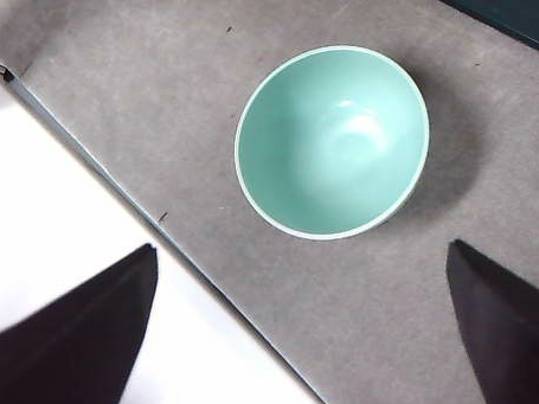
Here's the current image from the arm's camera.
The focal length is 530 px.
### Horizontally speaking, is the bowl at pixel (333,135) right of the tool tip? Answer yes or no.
yes

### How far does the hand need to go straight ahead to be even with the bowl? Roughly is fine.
approx. 24 centimeters

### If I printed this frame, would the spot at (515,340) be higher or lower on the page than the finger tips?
lower

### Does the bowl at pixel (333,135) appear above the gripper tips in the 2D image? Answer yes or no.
yes

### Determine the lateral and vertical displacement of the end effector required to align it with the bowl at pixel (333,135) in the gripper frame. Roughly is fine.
right 2 centimeters, down 6 centimeters

